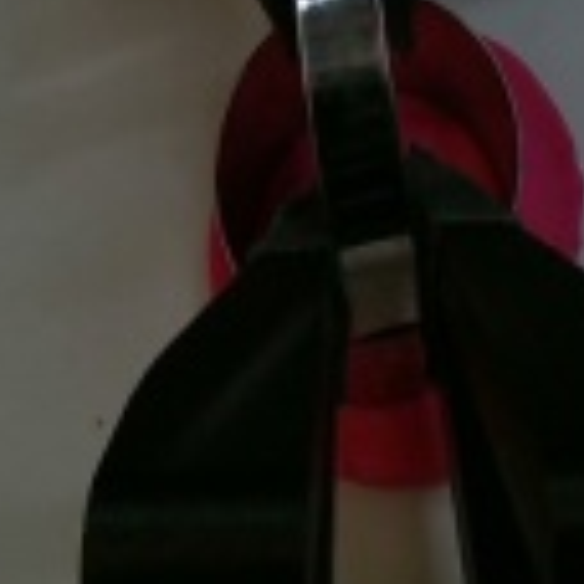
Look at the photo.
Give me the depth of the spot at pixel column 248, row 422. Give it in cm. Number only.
8.4
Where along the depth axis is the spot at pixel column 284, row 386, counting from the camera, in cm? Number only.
9.1
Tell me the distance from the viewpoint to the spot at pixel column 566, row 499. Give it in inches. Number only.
2.8
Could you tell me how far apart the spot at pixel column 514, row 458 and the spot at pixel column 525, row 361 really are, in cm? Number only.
1.4
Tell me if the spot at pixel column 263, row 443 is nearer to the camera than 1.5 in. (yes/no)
No
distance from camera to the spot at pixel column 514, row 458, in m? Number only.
0.079
